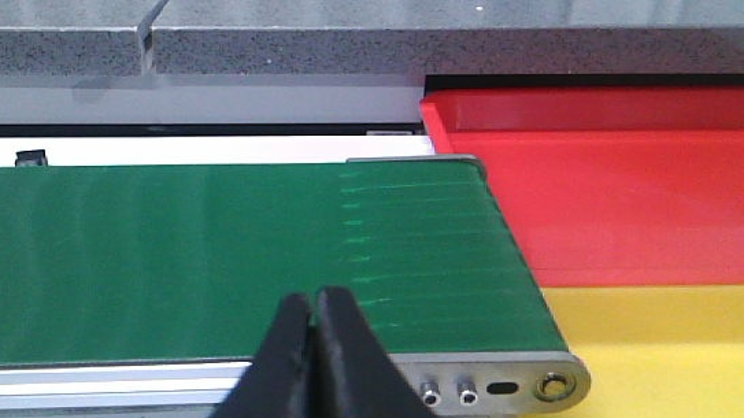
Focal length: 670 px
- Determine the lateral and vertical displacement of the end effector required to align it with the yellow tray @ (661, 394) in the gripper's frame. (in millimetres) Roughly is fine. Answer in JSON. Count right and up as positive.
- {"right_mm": 161, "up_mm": -146}
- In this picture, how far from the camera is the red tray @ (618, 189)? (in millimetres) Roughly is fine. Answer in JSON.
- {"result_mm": 483}
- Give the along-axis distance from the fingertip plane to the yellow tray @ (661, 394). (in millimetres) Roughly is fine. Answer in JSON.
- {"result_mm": 166}
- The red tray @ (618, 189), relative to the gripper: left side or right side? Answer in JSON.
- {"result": "right"}
